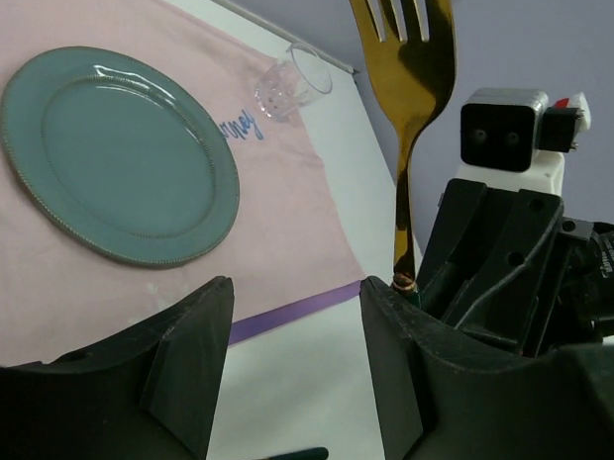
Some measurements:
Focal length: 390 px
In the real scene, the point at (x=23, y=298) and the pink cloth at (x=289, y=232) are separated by 29.9 cm, point to point.
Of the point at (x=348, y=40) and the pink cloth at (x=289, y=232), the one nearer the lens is the pink cloth at (x=289, y=232).
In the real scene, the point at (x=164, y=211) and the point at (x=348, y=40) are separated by 64.0 cm, point to point.
